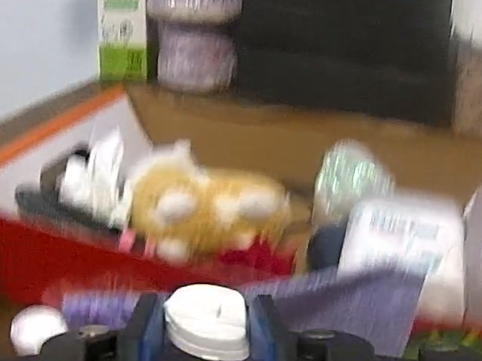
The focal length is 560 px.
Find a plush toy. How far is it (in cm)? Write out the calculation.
Pixel: (195, 210)
Endpoints: (131, 210), (281, 184)
Size in pixels = sqrt((281 - 131)^2 + (210 - 184)^2) = 152 px
Actual size ≈ 9.9 cm
Distance from the camera = focal length * actual size / size in pixels = 560 * 9.9 / 152 = 36.5 cm
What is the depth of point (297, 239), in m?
0.400
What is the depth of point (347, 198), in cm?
37.7
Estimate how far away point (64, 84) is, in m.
0.984
